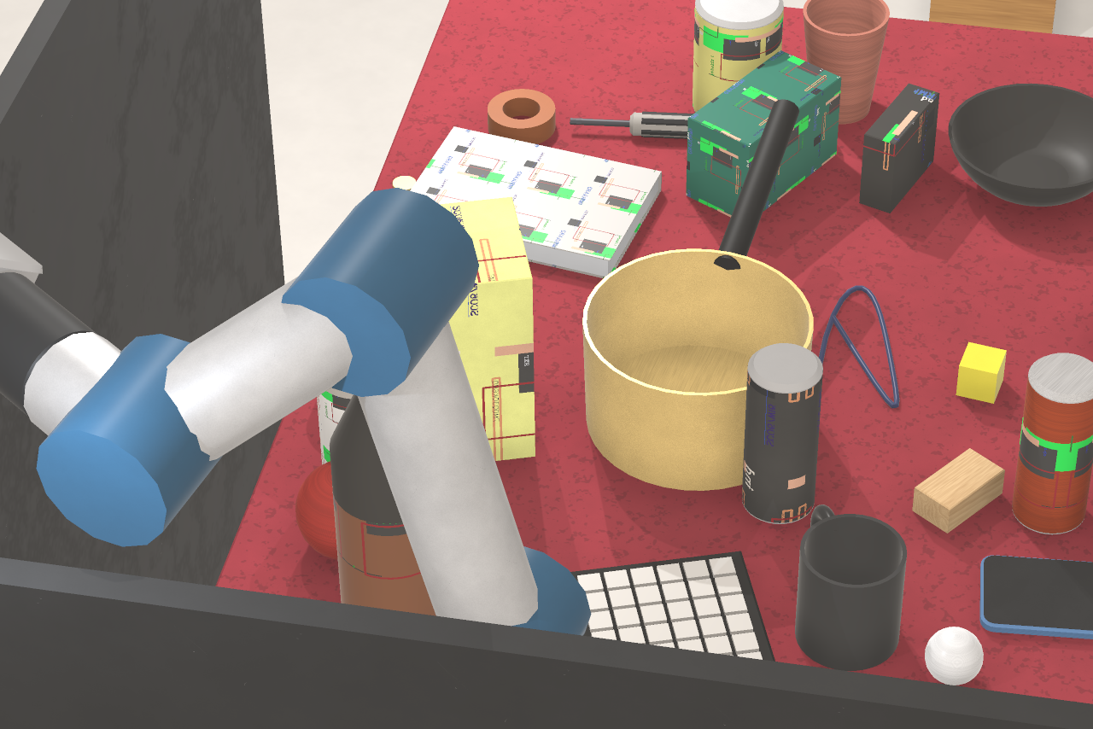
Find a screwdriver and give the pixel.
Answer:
(646, 124)

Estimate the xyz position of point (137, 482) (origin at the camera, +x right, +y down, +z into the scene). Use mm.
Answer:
(-228, 66, 1675)

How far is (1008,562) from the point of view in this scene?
7.011 ft

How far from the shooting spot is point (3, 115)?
85.20 inches

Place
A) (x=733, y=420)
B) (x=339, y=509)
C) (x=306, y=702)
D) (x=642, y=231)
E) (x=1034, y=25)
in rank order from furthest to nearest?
(x=1034, y=25) → (x=642, y=231) → (x=733, y=420) → (x=339, y=509) → (x=306, y=702)

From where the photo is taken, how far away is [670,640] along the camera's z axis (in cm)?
207.0

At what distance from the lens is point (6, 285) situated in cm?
177.9

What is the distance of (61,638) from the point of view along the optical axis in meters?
1.67

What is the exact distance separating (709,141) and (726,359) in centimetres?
21.0

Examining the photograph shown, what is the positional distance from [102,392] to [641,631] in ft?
1.71

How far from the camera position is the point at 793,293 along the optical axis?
88.22 inches

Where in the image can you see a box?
(898, 148)

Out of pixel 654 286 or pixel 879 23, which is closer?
pixel 654 286

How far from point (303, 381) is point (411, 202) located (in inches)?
4.84

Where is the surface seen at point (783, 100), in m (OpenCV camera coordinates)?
(0.187, -0.209, 2.369)

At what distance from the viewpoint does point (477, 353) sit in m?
2.17

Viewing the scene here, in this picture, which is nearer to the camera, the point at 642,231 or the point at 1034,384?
the point at 1034,384

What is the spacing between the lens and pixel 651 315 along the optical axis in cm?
230.3

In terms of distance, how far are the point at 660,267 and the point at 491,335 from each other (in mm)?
183
